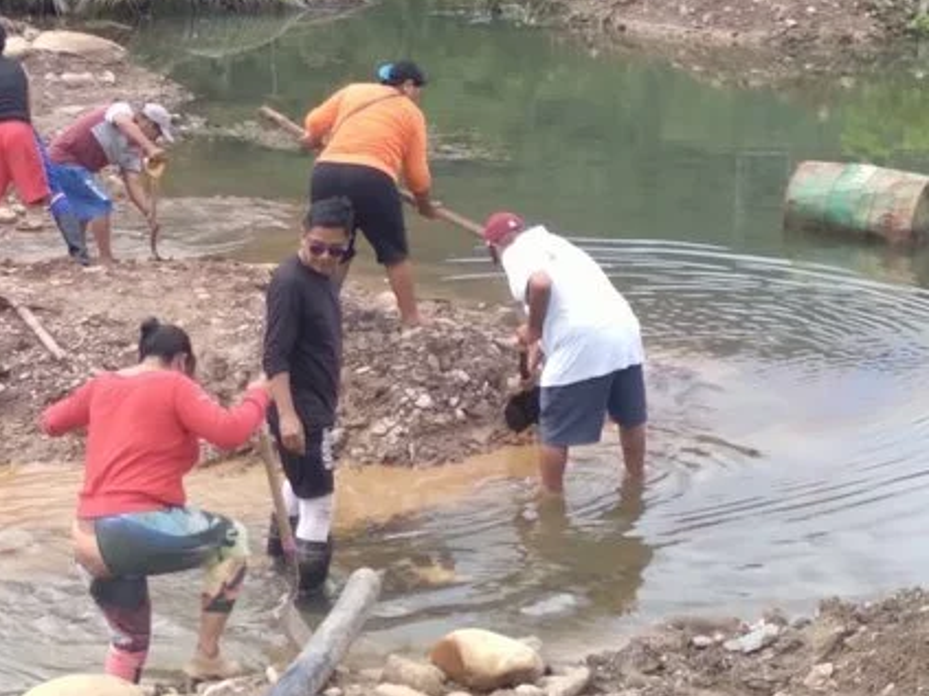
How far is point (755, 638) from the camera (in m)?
6.22
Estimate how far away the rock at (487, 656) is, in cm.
592.6
